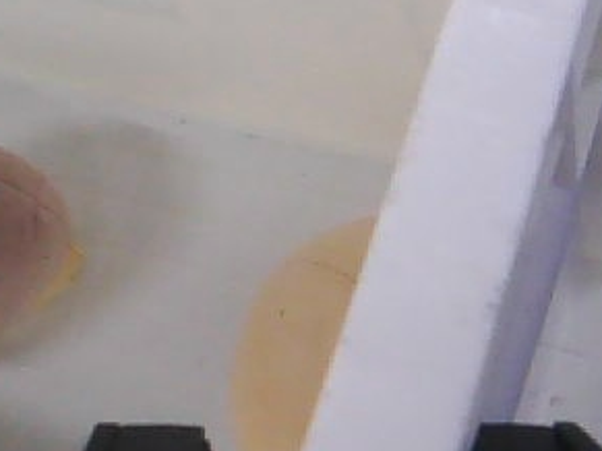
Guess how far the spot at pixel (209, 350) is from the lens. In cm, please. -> 33.5cm
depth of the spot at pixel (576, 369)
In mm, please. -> 306mm
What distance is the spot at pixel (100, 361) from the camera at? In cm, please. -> 34.5cm
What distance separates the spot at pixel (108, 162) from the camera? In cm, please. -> 37.9cm
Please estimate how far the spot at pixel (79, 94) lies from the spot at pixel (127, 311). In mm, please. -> 95mm
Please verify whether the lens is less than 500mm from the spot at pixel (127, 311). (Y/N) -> Y
